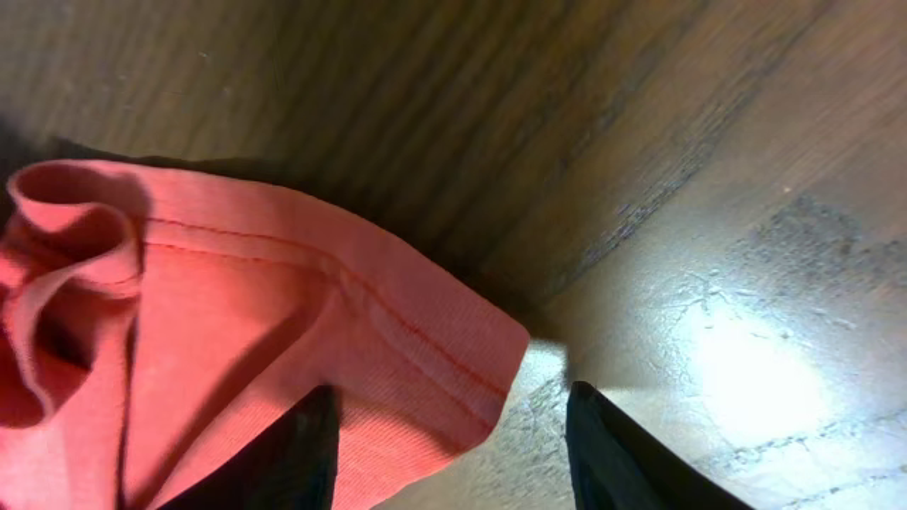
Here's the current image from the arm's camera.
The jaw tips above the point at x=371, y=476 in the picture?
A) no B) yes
B
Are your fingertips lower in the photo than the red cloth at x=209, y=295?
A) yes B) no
A
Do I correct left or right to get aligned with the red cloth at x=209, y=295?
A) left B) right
A
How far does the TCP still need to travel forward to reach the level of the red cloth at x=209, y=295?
2.2 centimeters.
